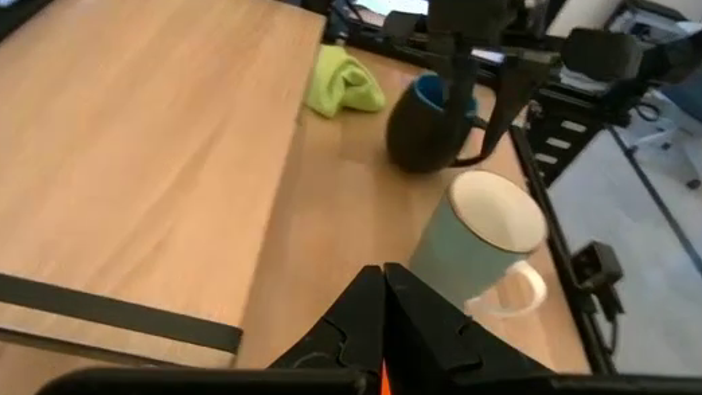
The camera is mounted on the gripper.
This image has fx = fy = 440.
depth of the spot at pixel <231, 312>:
22 cm
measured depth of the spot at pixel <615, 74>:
29 cm
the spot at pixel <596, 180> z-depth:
245 cm
